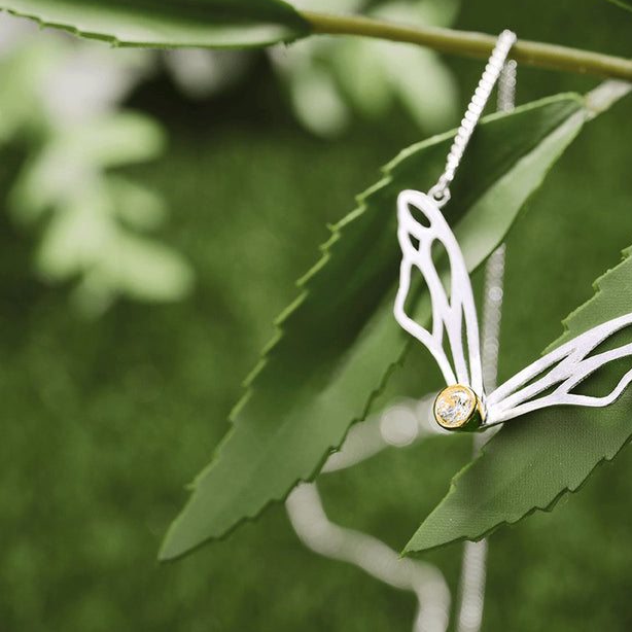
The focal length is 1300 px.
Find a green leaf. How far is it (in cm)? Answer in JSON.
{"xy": [362, 318], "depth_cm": 13.7}
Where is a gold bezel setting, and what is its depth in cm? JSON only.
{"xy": [457, 408], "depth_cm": 12.8}
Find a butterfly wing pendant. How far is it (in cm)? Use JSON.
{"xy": [542, 372], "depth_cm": 12.6}
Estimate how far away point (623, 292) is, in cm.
12.2
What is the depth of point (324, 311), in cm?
13.4
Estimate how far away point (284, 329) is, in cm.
13.3
